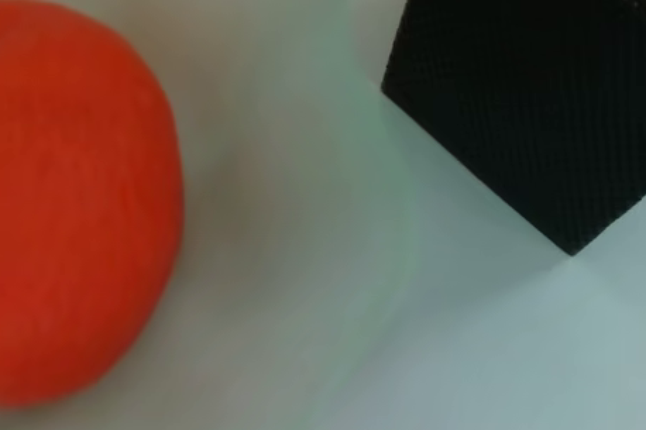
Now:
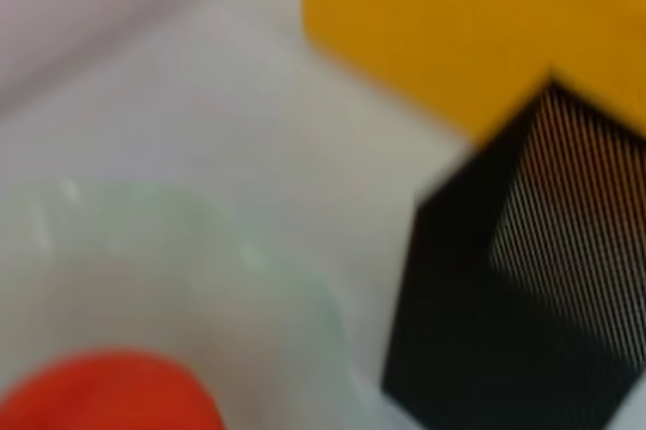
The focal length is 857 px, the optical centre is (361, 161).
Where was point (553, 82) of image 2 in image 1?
out of view
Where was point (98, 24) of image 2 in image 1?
out of view
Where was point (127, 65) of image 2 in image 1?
out of view
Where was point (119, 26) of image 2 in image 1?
out of view
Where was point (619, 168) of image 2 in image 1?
out of view
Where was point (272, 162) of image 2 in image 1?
out of view
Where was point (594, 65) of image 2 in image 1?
out of view
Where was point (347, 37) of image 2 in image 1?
out of view
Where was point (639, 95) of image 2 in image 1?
out of view
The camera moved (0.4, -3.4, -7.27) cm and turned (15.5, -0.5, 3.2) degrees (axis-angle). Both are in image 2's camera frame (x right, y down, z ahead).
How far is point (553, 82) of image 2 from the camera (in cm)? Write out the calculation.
In image 1: out of view, so can't triangulate
Estimated depth ≈ 26.4 cm
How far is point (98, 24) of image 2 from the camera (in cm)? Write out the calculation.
In image 1: out of view, so can't triangulate
Estimated depth ≈ 40.2 cm
